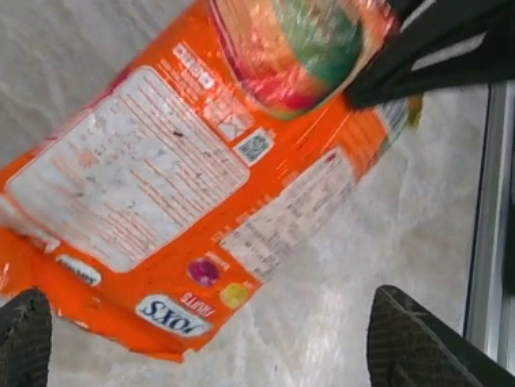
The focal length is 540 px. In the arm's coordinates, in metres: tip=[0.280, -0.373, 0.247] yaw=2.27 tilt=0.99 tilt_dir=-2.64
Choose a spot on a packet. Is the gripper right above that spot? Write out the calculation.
Packet: pixel (151, 215)
Going straight down, the gripper lands at: (86, 381)
Gap right in the image ≈ 0.003 m
Gap up in the image ≈ 0.044 m
Image right, in the arm's axes = (cos(yaw), sin(yaw)) = (cos(2.27), sin(2.27)) = (-0.644, 0.765)
Image up, in the arm's axes = (-sin(yaw), cos(yaw)) = (-0.765, -0.644)
Move = gap right × image right + gap up × image up = 0.003 × (-0.644, 0.765) + 0.044 × (-0.765, -0.644) = (-0.036, -0.026) m
Goal = tip + move = (0.280, -0.373) + (-0.036, -0.026) = (0.244, -0.399) m
Length of the move = √((-0.036)² + (-0.026)²) = 0.044 m
Lined up (within 0.02 m)? 0.044 ≥ 0.02, so no
